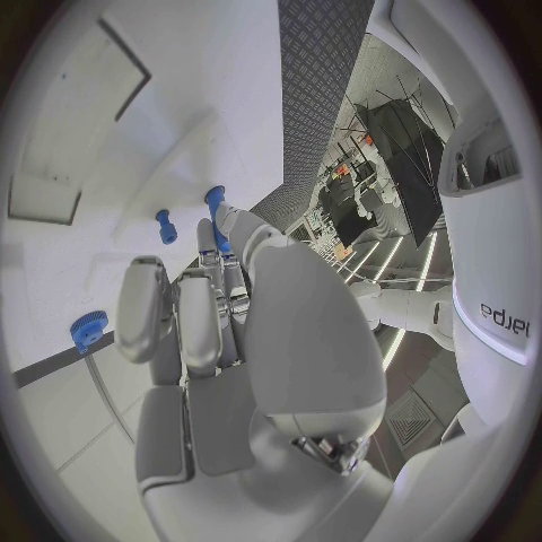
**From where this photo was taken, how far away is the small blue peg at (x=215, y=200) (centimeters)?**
12.2 cm.

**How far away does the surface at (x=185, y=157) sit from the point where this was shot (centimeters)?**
7.9 cm.

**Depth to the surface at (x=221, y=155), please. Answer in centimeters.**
10.0 cm.

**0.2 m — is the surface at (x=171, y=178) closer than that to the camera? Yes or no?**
Yes.

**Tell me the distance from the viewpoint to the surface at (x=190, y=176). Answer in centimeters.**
9.4 cm.

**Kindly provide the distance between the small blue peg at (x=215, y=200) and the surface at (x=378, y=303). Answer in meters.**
0.442 m.

